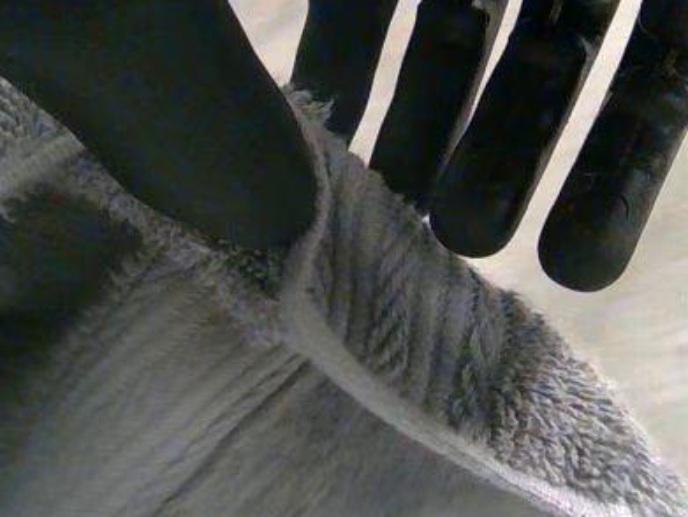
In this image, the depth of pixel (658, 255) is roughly 57.0cm.
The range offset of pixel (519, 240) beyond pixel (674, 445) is 9.5cm.
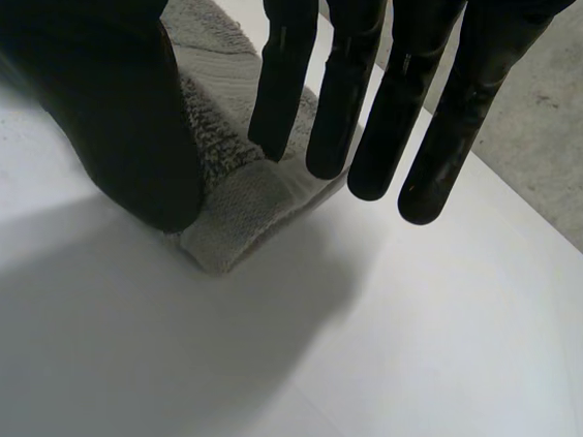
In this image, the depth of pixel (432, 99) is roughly 59.1cm.
